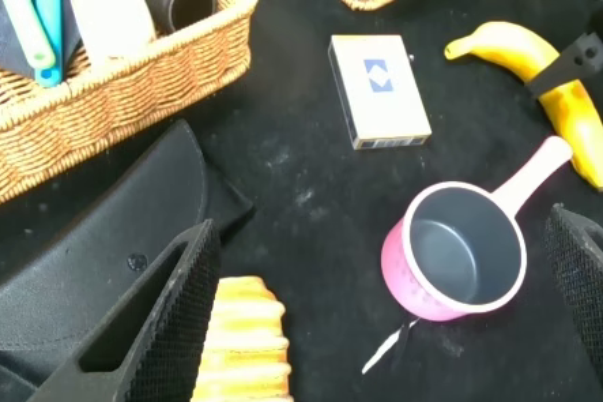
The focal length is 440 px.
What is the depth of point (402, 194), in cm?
34.0
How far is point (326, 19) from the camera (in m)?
0.38
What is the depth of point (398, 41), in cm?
36.8
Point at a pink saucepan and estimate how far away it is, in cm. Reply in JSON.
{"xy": [453, 247], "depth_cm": 33.4}
